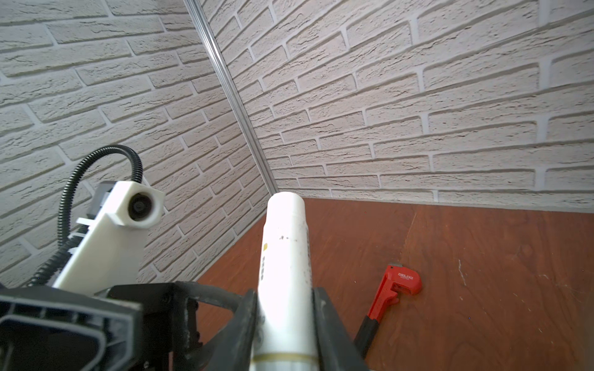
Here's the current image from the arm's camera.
how much further is pixel 441,138 than pixel 463,346 from the cam
I need it in cm.
~19.8 cm

depth of pixel 175,354
I need it in cm.
~15.3 cm

Could you estimate how far pixel 138,151 is from the camera, in cm?
~61.0 cm

Compute the depth difference, pixel 212,175 minus pixel 491,208. I need it in cm.
~30.5 cm

